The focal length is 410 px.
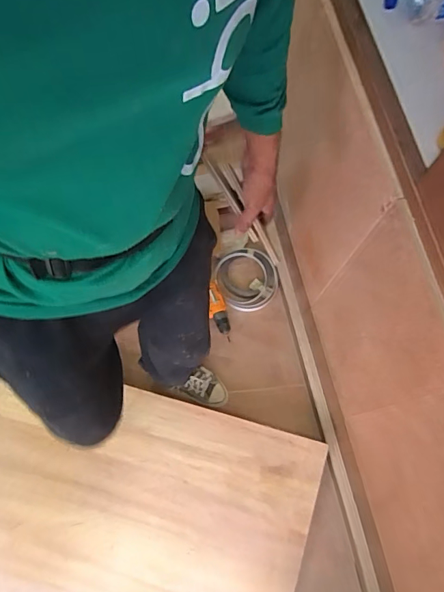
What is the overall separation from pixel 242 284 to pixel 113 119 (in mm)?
1217

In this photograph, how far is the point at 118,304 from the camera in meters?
0.581

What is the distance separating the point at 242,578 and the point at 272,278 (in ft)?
3.076

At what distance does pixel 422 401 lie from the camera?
31.42 inches

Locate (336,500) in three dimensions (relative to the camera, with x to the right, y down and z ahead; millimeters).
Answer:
(350, 641, 1227)

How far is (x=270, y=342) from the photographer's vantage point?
1.425 meters

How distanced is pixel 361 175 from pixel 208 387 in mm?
756

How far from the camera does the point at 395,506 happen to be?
3.149ft

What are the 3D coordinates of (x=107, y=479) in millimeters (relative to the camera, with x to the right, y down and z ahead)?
(-338, 545, 1139)

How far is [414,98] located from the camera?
85.7 centimetres

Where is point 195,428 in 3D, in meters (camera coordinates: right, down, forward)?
(-0.083, 0.410, 1.203)

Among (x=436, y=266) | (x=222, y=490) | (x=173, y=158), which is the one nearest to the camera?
(x=173, y=158)

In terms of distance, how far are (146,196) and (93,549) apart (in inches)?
44.10

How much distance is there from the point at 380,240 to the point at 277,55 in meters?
0.440

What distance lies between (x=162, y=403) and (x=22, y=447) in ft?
1.366

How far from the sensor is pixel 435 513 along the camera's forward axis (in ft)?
2.626

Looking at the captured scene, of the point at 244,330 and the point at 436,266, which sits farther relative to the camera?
the point at 244,330

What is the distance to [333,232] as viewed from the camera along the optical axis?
41.81 inches

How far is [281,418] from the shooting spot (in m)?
1.335

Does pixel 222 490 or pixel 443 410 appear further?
pixel 222 490

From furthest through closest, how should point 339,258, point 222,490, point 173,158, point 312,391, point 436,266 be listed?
1. point 312,391
2. point 222,490
3. point 339,258
4. point 436,266
5. point 173,158

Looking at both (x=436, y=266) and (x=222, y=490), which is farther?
(x=222, y=490)

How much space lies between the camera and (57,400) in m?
0.619
